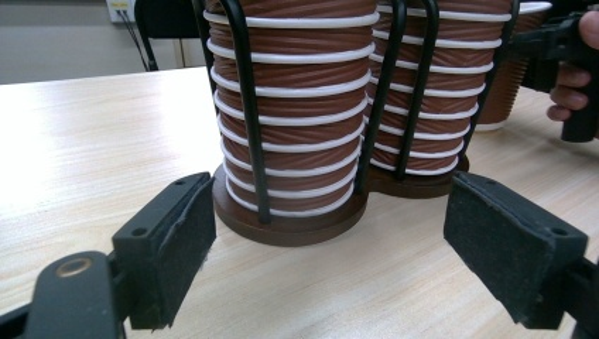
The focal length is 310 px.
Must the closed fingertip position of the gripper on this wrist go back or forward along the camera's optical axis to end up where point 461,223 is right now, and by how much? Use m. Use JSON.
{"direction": "back", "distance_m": 0.023}

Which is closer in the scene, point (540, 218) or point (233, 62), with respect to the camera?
point (540, 218)

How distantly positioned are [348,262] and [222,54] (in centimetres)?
12.4

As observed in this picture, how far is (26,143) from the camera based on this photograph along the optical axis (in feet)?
0.858

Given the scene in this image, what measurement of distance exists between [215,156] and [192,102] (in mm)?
133

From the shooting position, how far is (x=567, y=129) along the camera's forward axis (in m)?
0.274

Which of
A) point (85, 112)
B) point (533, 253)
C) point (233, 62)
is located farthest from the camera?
point (85, 112)

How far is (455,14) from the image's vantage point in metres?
0.164

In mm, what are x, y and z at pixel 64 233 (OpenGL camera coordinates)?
(-136, -37, -176)

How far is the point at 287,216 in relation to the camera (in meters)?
0.177

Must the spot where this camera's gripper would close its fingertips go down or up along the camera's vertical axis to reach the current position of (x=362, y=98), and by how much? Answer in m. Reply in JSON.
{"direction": "up", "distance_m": 0.046}

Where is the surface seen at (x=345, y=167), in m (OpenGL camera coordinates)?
(0.026, 0.001, -0.175)

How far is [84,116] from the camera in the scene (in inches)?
12.38

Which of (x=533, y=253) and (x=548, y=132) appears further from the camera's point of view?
(x=548, y=132)

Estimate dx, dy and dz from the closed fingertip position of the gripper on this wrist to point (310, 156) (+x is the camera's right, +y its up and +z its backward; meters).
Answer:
(-0.004, 0.014, -0.044)

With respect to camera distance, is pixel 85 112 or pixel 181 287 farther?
pixel 85 112

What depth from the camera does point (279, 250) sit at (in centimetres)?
17.3

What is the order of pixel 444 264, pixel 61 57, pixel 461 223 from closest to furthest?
pixel 461 223 → pixel 444 264 → pixel 61 57

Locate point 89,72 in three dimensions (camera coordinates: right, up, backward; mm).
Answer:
(-918, 424, -1328)

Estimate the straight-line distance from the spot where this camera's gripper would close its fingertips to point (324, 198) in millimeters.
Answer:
63

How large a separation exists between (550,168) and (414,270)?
191 millimetres

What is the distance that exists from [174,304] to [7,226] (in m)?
0.179

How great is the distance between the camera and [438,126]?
0.199m

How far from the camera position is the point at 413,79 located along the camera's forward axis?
0.187m

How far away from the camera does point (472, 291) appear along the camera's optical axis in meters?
0.155

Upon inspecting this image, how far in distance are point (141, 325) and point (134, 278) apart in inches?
0.47

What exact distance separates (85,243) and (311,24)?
167 mm
